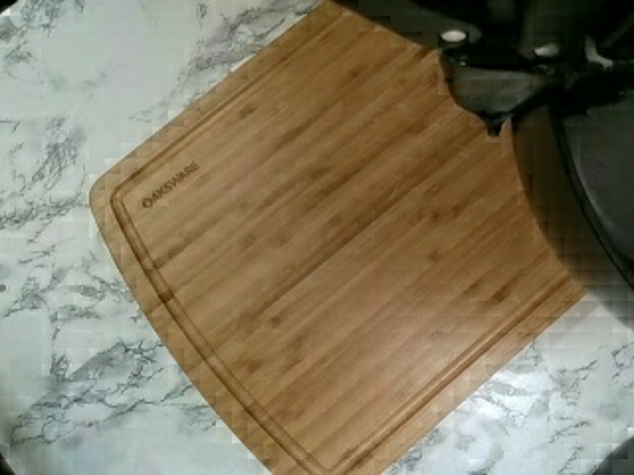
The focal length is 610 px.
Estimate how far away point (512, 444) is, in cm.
42.3
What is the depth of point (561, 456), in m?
0.420
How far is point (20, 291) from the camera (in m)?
0.465
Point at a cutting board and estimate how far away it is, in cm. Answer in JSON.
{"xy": [323, 268], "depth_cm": 43.7}
